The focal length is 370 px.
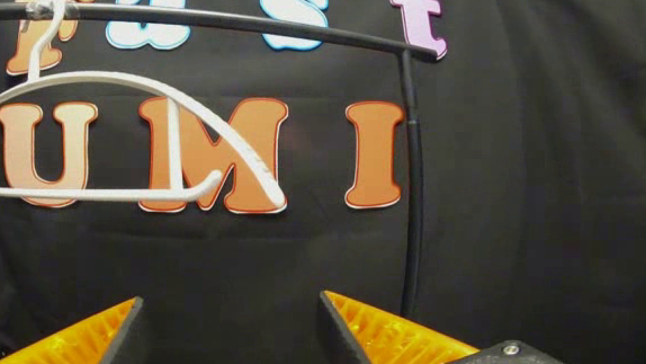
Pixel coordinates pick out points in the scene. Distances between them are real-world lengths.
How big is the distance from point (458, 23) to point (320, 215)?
0.855 metres

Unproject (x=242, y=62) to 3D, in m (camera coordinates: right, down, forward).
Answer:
(-0.205, -0.358, 0.890)

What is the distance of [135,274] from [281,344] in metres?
0.439

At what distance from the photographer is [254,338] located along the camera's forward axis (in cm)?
87.0

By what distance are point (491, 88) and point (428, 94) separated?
0.905 feet

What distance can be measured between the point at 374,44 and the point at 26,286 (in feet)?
3.580

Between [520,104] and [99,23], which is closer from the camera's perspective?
[99,23]

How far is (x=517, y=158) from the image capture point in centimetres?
112.9

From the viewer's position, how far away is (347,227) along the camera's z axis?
0.936 meters

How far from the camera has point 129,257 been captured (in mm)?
794

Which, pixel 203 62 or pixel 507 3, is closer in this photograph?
pixel 203 62

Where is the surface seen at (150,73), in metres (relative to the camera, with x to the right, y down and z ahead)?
(-0.448, -0.321, 0.828)

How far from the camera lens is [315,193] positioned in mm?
918

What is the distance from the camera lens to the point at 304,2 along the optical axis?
0.928 meters

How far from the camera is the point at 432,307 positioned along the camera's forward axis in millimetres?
1035

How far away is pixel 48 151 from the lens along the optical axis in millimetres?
752

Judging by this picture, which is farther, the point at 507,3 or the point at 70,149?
the point at 507,3

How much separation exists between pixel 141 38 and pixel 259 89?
1.224 feet

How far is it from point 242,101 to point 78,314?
0.811m

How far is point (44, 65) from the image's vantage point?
2.433 ft

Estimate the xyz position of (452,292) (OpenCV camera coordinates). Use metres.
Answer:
(0.428, 0.398, 1.055)
